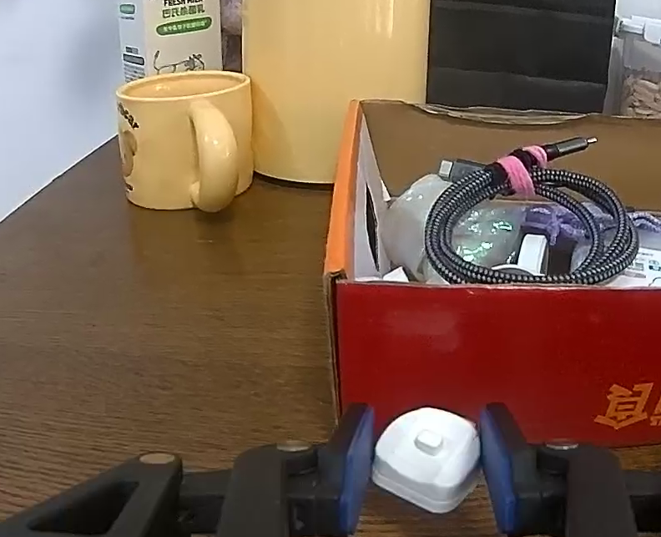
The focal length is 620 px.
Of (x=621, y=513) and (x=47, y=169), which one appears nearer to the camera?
(x=621, y=513)

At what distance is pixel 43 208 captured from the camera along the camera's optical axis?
420mm

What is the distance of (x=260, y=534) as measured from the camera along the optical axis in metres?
0.075

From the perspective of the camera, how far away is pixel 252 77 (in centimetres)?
42.8

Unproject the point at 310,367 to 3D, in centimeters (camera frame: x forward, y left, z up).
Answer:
(25.5, 0.9, -4.1)

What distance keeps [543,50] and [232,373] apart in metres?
0.412

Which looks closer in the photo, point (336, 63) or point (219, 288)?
point (219, 288)

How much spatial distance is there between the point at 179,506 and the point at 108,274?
10.26 inches

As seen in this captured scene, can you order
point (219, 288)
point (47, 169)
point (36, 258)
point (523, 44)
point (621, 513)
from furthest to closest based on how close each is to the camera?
point (47, 169) > point (523, 44) > point (36, 258) > point (219, 288) > point (621, 513)

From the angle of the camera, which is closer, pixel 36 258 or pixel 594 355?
pixel 594 355

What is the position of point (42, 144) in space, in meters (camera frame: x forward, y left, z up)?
(0.742, 0.379, 0.157)

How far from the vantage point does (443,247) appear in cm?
24.5

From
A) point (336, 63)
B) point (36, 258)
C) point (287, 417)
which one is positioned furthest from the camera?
point (336, 63)

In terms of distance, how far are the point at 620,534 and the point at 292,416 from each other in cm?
17.0

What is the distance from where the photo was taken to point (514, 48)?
1.675 ft

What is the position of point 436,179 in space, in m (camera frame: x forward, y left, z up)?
(0.297, -0.051, 0.043)

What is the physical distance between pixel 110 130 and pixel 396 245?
1.816ft

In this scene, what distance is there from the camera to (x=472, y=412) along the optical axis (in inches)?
7.47

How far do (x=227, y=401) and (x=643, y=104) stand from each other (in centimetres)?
45.7

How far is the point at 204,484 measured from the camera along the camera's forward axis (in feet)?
0.324

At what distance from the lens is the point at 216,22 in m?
0.503

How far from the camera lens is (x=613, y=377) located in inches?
7.09
